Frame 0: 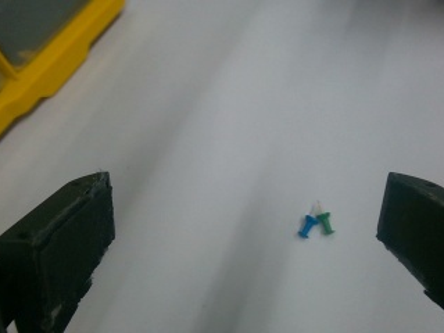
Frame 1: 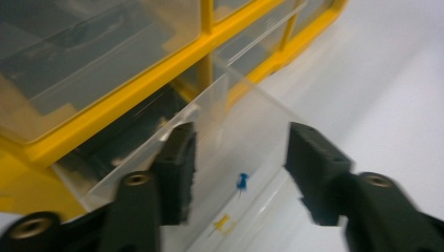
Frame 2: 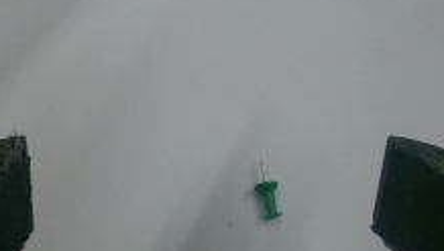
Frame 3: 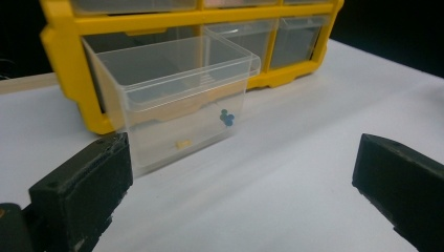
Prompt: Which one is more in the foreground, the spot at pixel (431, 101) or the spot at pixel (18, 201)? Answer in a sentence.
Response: The spot at pixel (18, 201) is in front.

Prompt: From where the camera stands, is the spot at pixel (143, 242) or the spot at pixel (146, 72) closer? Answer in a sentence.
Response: It's the spot at pixel (143, 242).

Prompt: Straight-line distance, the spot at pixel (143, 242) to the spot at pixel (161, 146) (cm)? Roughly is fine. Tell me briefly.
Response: About 7 cm apart.

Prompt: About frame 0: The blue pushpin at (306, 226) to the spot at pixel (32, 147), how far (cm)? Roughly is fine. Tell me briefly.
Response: About 20 cm apart.

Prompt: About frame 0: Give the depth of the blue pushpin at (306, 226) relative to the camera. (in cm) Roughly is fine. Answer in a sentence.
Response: It's 19 cm away.

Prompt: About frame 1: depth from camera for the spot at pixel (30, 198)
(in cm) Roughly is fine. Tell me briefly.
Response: About 11 cm.

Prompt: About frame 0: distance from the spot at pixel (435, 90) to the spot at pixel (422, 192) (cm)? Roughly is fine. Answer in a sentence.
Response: That's roughly 23 cm.

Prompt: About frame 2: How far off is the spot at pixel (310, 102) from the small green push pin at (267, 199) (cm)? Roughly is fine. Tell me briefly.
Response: About 5 cm apart.

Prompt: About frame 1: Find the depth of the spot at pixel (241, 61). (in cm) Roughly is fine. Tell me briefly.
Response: About 22 cm from the camera.

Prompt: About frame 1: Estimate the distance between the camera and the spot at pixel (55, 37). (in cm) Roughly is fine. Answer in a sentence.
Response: That's 9 cm.

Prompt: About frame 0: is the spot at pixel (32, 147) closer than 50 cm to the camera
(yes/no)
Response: Yes

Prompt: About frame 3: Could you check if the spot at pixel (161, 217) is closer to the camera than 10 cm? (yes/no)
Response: No

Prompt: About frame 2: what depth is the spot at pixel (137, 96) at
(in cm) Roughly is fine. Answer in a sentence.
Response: It's about 19 cm away.

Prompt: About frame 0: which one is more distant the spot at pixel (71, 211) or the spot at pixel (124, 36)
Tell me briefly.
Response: Farther: the spot at pixel (124, 36)

